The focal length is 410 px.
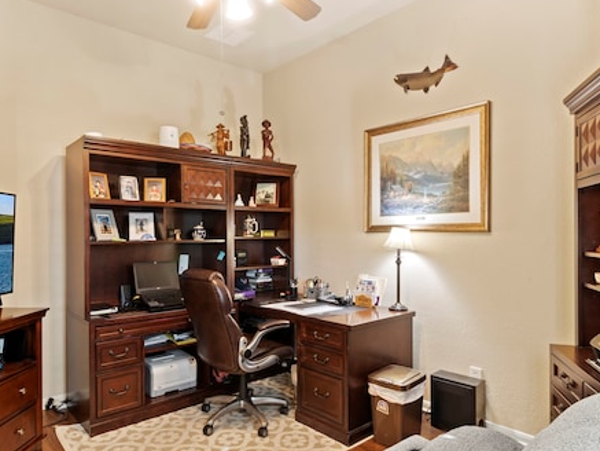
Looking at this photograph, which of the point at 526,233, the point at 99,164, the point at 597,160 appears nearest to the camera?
the point at 597,160

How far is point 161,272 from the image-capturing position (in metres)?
3.32

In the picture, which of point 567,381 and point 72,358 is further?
point 72,358

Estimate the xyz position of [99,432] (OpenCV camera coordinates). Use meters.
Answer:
(-1.35, 1.39, 2.57)

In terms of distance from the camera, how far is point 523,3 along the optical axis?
2694mm

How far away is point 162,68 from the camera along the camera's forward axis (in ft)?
12.2

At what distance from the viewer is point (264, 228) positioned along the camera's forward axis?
13.8 ft

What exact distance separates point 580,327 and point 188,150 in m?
2.82

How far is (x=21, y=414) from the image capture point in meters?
2.10

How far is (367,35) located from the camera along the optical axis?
3523mm

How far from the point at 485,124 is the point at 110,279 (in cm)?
297

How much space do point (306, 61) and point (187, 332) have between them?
2.73 m

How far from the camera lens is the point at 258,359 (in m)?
2.74

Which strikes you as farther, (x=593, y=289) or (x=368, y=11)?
(x=368, y=11)

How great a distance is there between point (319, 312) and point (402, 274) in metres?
0.74

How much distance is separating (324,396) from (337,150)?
6.87 ft

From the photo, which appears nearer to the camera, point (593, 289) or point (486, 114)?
point (593, 289)

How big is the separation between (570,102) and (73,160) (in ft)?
10.2

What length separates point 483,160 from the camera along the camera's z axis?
283 cm

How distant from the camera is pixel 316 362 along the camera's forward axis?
9.18ft

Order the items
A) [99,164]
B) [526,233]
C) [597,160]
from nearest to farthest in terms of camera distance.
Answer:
[597,160], [526,233], [99,164]

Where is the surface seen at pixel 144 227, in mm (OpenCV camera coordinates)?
(-1274, 20, 3252)

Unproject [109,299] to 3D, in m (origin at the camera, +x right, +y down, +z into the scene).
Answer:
(-1.55, 0.59, 3.16)
